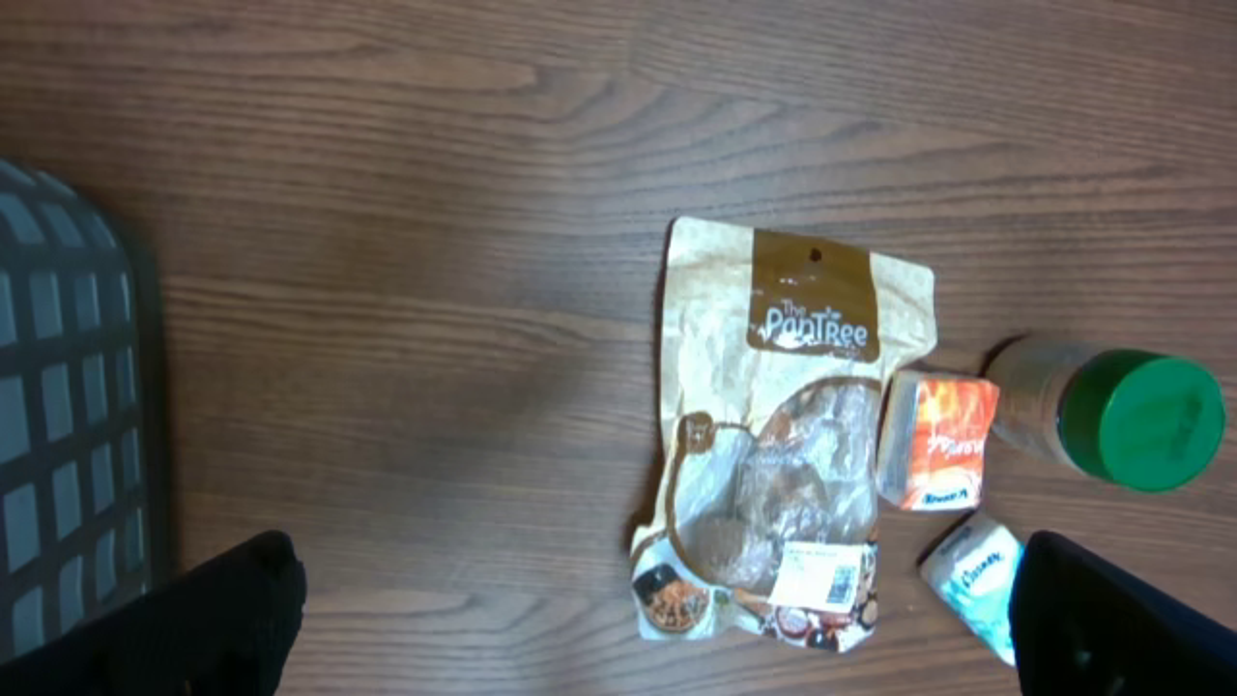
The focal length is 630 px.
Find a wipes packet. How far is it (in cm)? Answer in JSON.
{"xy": [969, 569], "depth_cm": 35.6}
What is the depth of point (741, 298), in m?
0.32
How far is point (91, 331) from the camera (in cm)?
24.2
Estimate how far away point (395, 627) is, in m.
0.35
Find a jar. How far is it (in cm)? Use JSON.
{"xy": [1110, 408], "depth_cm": 28.6}
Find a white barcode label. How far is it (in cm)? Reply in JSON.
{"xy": [818, 573], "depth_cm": 33.6}
